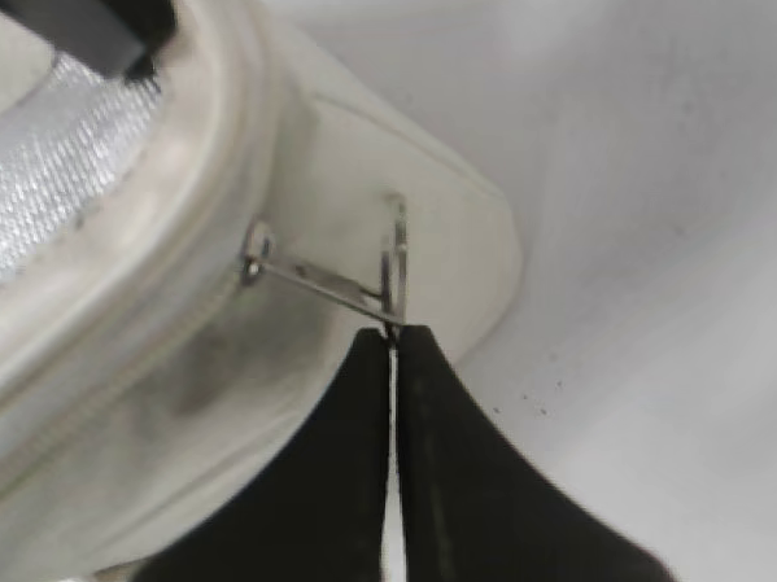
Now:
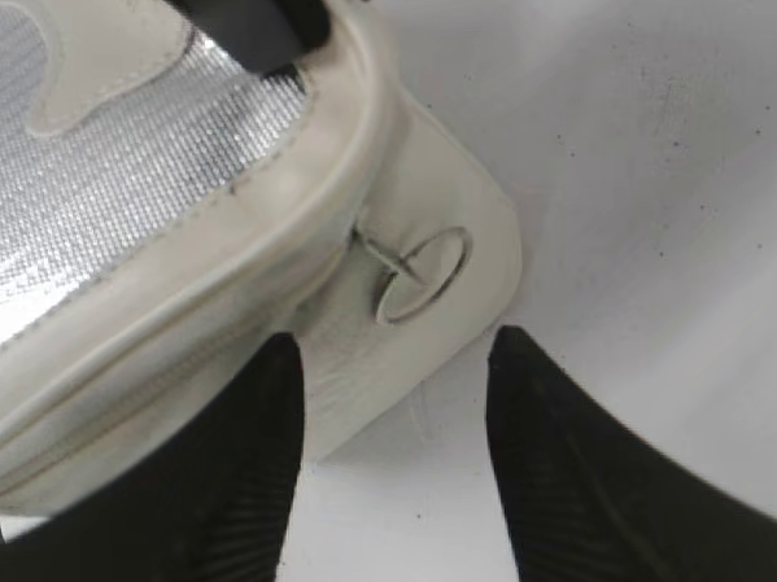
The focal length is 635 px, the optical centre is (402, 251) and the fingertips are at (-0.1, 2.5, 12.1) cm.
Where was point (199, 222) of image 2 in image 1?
[43, 265]
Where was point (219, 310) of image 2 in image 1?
[60, 380]
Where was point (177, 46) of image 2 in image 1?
[45, 59]
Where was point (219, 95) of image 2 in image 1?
[81, 109]
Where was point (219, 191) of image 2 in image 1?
[68, 224]
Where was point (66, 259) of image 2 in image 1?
out of view
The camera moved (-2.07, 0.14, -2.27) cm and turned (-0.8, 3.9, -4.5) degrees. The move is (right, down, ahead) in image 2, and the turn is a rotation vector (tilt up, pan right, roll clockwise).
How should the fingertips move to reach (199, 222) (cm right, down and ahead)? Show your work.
Same point in image 1: (43, 265)
Lens distortion: small
With the camera's turn undone = (43, 265) rotated by (0.8, -3.9, 4.5) degrees = (-16, 225)
Shift in x = -16 − 199 = -215 px
Pixels from centre = -16 − 402 = -418 px
Depth = (focal length × move right − pixels from centre × move ahead) ÷ shift = (635 × (-2.07) − (-418) × (-2.27)) ÷ (-215) = (-1314.45 − 948.86) ÷ (-215) = -2263.31 ÷ (-215) = 10.5 cm
Right of the camera = (x − centre x) × depth ÷ focal length = (199 − 402) × 10.5 ÷ 635 = -3.4 cm
Down from the camera = (y − centre y) × depth ÷ focal length = (222 − 251) × 10.5 ÷ 635 = -0.5 cm
Offset = (right, down, depth) − fingertips = (-3.4, -0.5, 10.5) − (-0.1, 2.5, 12.1) = (-3.3, -3.0, -1.6) cm
Would the fingertips close on that exact spot? no
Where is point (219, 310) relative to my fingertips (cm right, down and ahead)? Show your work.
Same point in image 1: (60, 380)
Lens distortion: small
With the camera's turn undone = (60, 380) rotated by (0.8, -3.9, 4.5) degrees = (-6, 346)
Shift in x = -6 − 219 = -225 px
Pixels from centre = -6 − 402 = -408 px
Depth = (focal length × move right − pixels from centre × move ahead) ÷ shift = (635 × (-2.07) − (-408) × (-2.27)) ÷ (-225) = (-1314.45 − 926.16) ÷ (-225) = -2240.61 ÷ (-225) = 10.0 cm
Right of the camera = (x − centre x) × depth ÷ focal length = (219 − 402) × 10.0 ÷ 635 = -2.9 cm
Down from the camera = (y − centre y) × depth ÷ focal length = (310 − 251) × 10.0 ÷ 635 = 0.9 cm
Offset = (right, down, depth) − fingertips = (-2.9, 0.9, 10.0) − (-0.1, 2.5, 12.1) = (-2.8, -1.6, -2.1) cm
Would the fingertips close on that exact spot? no
